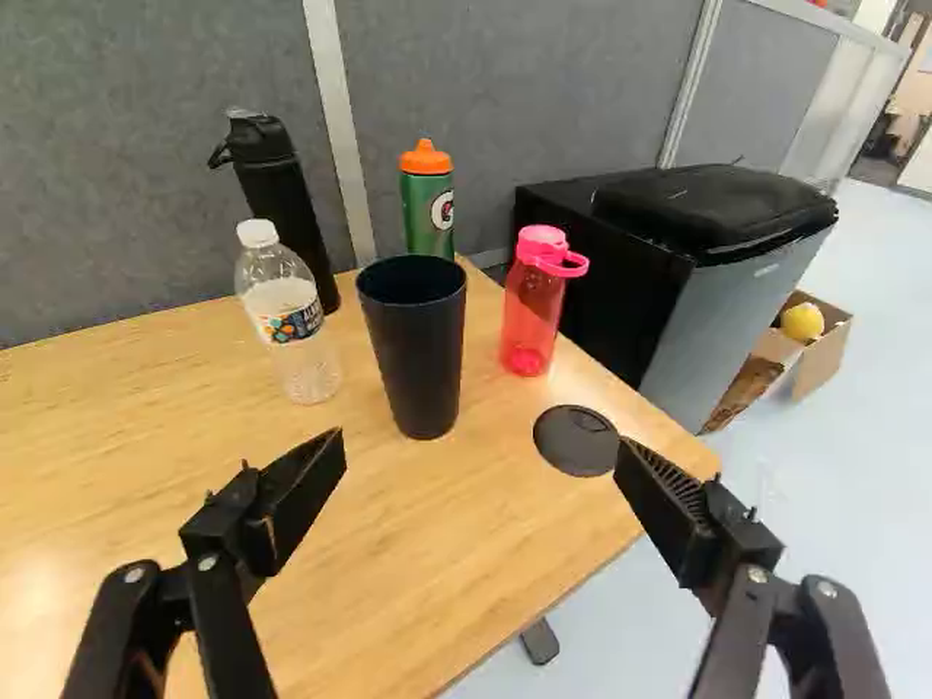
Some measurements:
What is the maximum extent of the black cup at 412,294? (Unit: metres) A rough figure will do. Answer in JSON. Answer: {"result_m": 0.18}
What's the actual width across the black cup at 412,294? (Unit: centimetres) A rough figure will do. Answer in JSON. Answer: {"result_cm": 7}
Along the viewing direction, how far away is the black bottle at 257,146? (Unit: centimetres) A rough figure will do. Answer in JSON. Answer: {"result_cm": 38}
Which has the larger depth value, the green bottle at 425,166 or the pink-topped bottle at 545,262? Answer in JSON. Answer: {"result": "green bottle"}
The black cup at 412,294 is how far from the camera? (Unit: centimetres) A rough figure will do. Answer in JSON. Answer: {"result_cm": 33}
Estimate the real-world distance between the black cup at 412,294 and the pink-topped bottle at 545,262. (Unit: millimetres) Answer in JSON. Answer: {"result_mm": 131}
